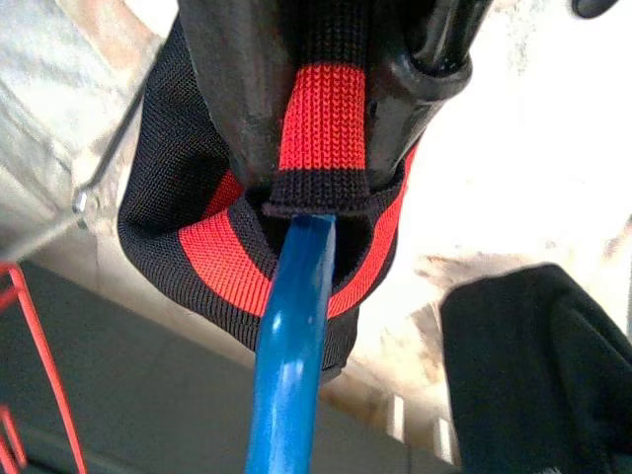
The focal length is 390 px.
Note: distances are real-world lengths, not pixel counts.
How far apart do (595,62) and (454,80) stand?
2.819 ft

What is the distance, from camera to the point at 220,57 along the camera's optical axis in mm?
56

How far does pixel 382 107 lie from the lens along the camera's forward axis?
63 mm

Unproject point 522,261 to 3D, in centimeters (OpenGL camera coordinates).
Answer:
(49.3, -4.4, -94.7)

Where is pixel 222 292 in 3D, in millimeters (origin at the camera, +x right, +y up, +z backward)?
(-22, -12, -92)

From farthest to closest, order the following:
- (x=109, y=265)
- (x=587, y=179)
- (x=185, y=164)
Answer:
(x=109, y=265), (x=587, y=179), (x=185, y=164)

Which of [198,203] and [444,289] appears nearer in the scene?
[198,203]

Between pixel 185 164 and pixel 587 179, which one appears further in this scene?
pixel 587 179

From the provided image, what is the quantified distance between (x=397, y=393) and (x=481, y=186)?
29.76 inches

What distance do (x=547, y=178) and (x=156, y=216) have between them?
3.017ft

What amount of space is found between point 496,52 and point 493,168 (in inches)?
9.01

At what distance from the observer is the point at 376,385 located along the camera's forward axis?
4.221ft

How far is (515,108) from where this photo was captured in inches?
30.63

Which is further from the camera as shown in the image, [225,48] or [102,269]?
[102,269]

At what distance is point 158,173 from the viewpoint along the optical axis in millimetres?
101

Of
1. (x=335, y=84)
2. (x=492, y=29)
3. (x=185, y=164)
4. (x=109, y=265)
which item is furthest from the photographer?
(x=109, y=265)

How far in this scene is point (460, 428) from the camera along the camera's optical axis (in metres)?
0.689

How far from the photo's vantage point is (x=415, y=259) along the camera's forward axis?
985 millimetres

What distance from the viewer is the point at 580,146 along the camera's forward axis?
79.6cm

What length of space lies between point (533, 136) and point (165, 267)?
0.878 meters

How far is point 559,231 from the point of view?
90.4cm

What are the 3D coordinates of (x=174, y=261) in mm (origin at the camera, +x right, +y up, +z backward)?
(-34, -4, -95)

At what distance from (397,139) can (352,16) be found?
2.1cm
